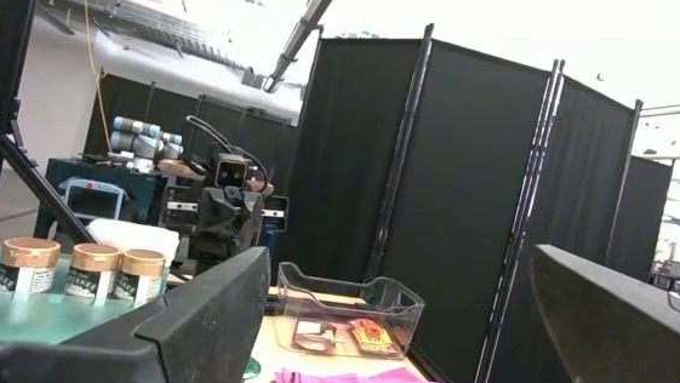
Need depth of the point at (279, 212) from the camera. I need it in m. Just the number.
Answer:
0.64
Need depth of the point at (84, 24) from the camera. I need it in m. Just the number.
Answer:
4.61
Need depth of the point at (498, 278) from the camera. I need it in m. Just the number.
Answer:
1.56
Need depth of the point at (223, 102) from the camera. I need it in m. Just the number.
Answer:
4.92
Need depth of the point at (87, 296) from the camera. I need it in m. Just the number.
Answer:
0.53
